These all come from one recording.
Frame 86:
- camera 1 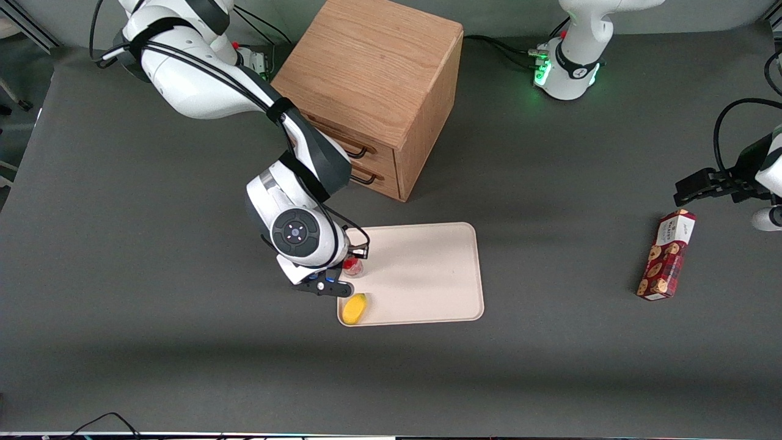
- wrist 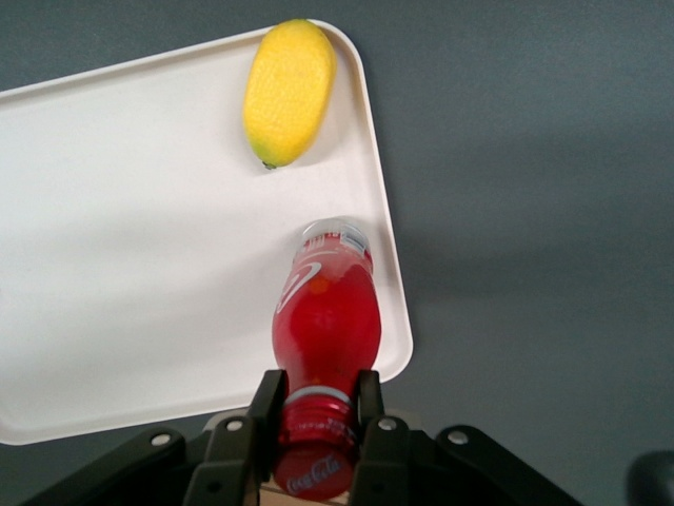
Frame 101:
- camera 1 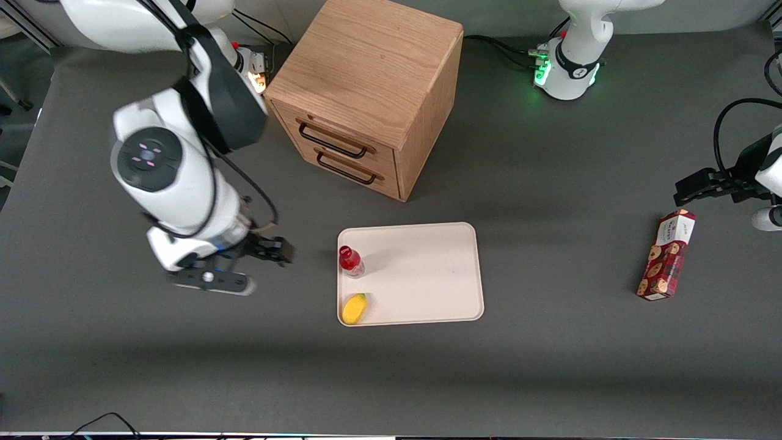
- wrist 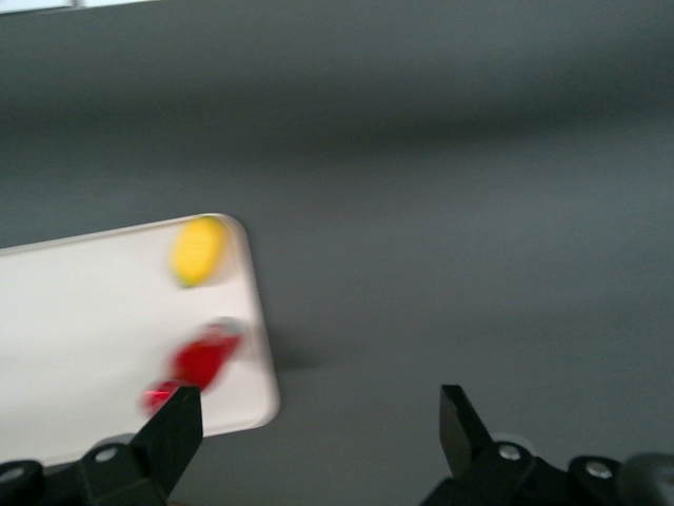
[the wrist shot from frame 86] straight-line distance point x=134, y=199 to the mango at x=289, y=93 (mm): 146
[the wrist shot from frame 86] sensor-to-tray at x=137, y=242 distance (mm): 300
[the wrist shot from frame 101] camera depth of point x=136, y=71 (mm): 481
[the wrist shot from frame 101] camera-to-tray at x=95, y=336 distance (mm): 489
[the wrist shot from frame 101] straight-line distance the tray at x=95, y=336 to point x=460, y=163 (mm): 496
